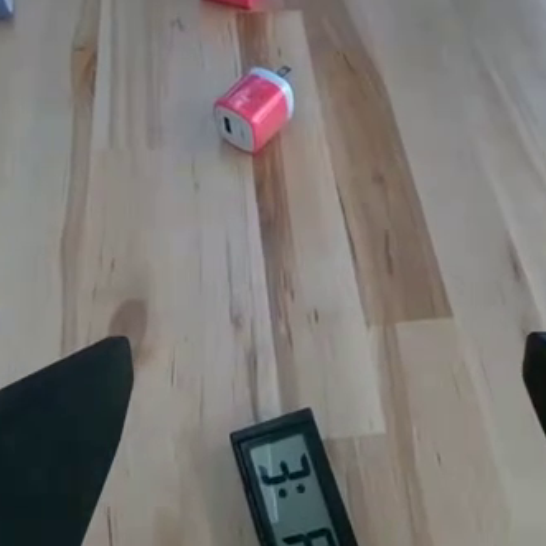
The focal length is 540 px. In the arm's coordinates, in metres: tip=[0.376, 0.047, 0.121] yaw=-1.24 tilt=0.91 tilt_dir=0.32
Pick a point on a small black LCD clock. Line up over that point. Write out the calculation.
Small black LCD clock: at (302, 525)
Going straight down, the gripper lands at: (315, 467)
Gap right in the picture ~ -0.005 m
Gap up in the picture ~ -0.021 m
Picture right, in the arm's axes = (cos(yaw), sin(yaw)) = (cos(-1.24), sin(-1.24)) = (0.325, -0.946)
Picture up, in the arm's axes = (-sin(yaw), cos(yaw)) = (0.946, 0.325)
Move = gap right * picture right + gap up * picture up = -0.005 * (0.325, -0.946) + (-0.021) * (0.946, 0.325) = (-0.021, -0.002) m
Target = tip + move = (0.376, 0.047) + (-0.021, -0.002) = (0.355, 0.045) m
Length of the move = sqrt((-0.021)**2 + (-0.002)**2) = 0.021 m
Already lined up (within 0.02 m)? 0.021 >= 0.02, so no
